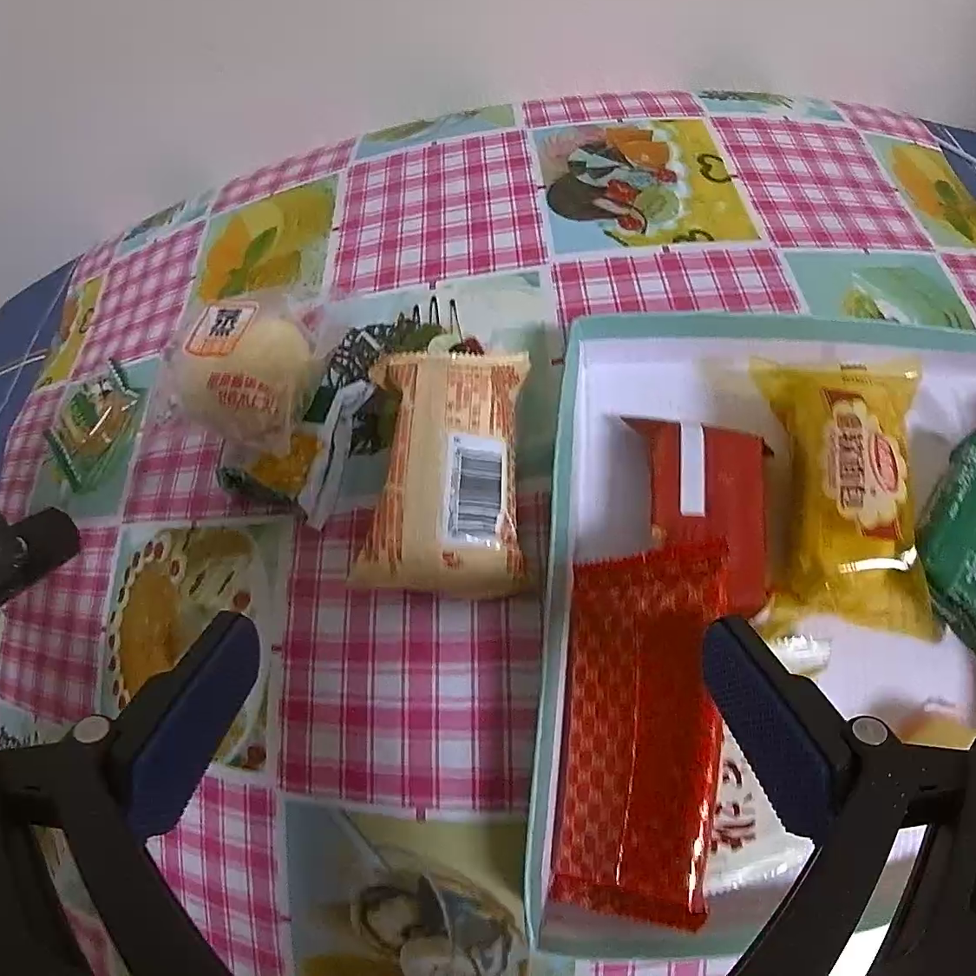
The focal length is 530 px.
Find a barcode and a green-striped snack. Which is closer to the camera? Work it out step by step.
Barcode: pixel (461, 481), depth ≈ 18.1 cm
Green-striped snack: pixel (89, 424), depth ≈ 27.0 cm
Depths: 18.1 < 27.0
Answer: barcode
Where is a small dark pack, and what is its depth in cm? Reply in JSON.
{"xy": [284, 469], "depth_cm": 21.2}
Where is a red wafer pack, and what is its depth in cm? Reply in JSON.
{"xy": [634, 725], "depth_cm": 13.9}
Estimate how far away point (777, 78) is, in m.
0.277
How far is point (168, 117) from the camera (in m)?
0.315
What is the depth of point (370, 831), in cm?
16.4
